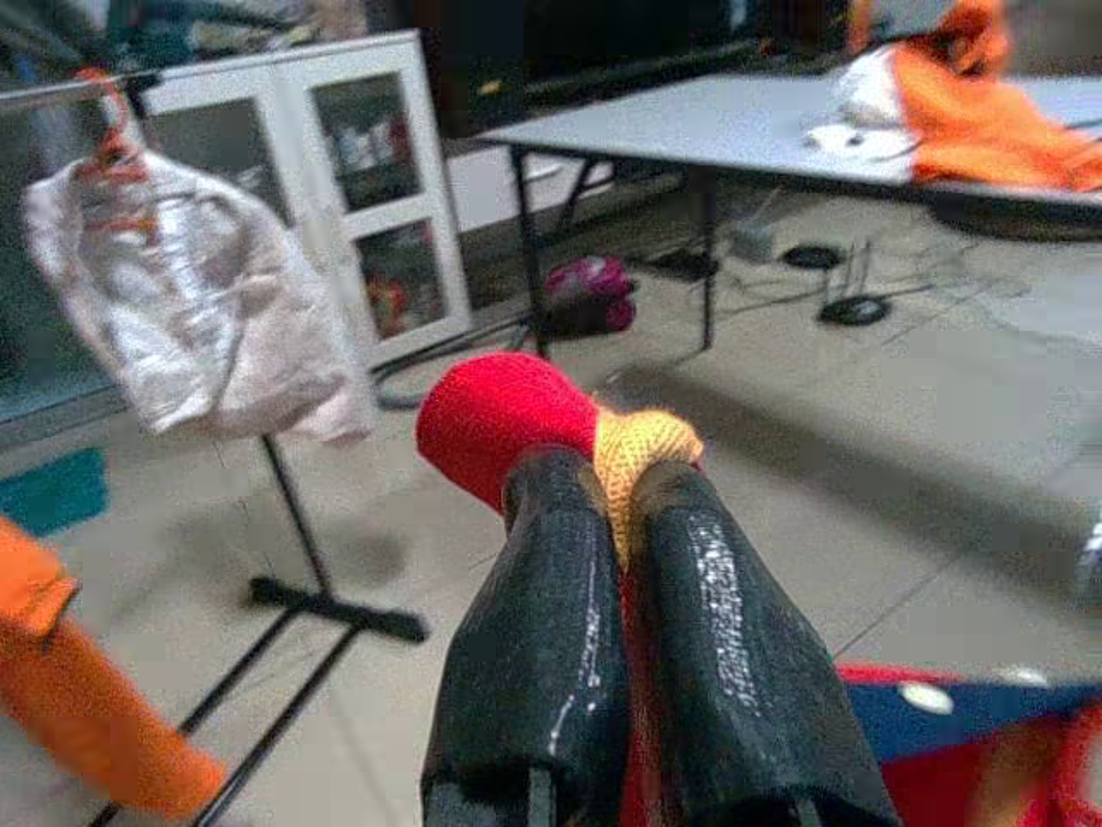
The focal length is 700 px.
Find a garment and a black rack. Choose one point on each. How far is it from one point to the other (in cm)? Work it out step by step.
Garment: pixel (204, 310), depth ≈ 81.2 cm
Black rack: pixel (319, 602), depth ≈ 114.1 cm
Gap across the image ≈ 43.0 cm
Depth gap = 114.1 - 81.2 = 32.9 cm
Straight-line distance = √(gap across the image² + depth gap²) = √(43.0² + 32.9²) = 54.1 cm
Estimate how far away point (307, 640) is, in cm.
112.2
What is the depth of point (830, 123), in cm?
98.7
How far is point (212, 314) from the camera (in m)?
0.81
